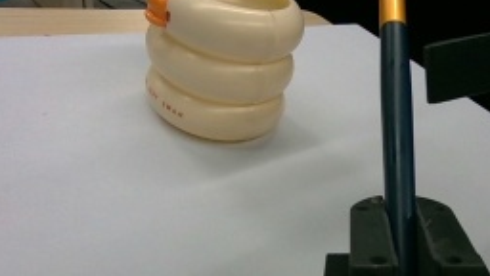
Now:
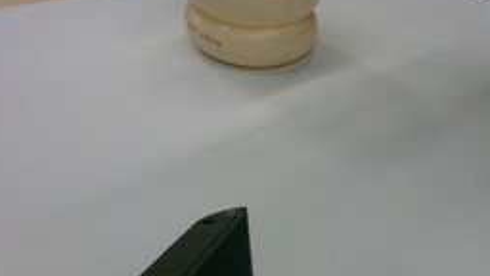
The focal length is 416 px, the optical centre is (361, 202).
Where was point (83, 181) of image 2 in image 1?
[1, 266]
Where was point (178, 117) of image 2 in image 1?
[126, 192]
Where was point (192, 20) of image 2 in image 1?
[154, 85]
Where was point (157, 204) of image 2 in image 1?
out of view
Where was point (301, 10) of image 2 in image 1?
[270, 92]
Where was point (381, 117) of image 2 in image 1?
[341, 207]
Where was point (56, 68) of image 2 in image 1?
out of view
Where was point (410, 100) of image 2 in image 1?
[370, 189]
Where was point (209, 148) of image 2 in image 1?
[156, 232]
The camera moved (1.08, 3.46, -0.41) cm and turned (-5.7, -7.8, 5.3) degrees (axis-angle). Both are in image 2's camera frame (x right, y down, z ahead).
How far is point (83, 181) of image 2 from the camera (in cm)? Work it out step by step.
Same point in image 1: (1, 266)
Lens distortion: small
With the camera's turn undone = (1, 266) rotated by (5.7, 7.8, -5.3) degrees = (98, 247)
Shift in y = 247 - 181 = 66 px
Pixels from centre = 247 - 202 = 45 px
Depth = (focal length * move down - pixels from centre * move ahead) / shift = (416 * 3.46 - 45 * (-0.41)) / 66 = (1439.36 - (-18.45)) / 66 = 1457.81 / 66 = 22.1 cm
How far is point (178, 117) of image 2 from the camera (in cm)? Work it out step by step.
Same point in image 1: (126, 192)
Lens distortion: small
With the camera's turn undone = (126, 192) rotated by (5.7, 7.8, -5.3) degrees = (193, 170)
Shift in y = 170 - 117 = 53 px
Pixels from centre = 170 - 202 = -32 px
Depth = (focal length * move down - pixels from centre * move ahead) / shift = (416 * 3.46 - (-32) * (-0.41)) / 53 = (1439.36 - 13.12) / 53 = 1426.24 / 53 = 26.9 cm
